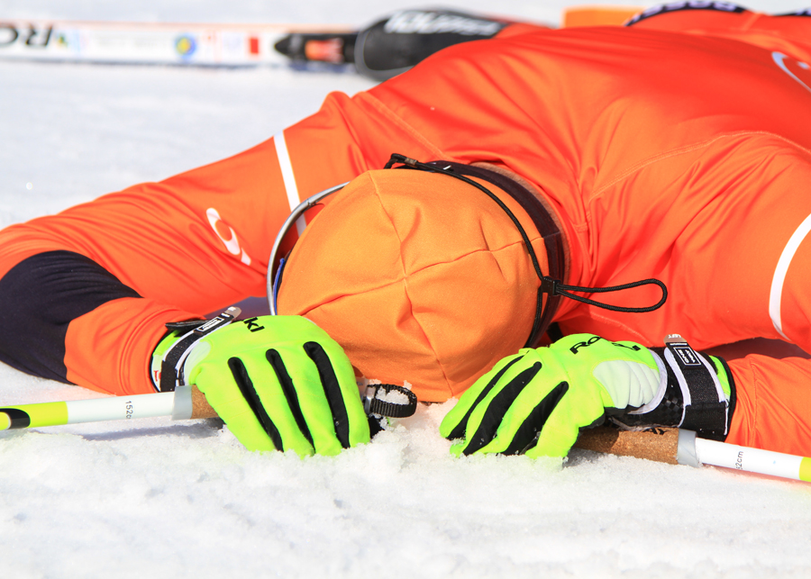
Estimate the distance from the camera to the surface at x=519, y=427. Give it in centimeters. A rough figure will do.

73 cm

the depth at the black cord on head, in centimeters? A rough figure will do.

77 cm

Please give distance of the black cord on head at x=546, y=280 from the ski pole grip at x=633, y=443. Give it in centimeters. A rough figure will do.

13 cm

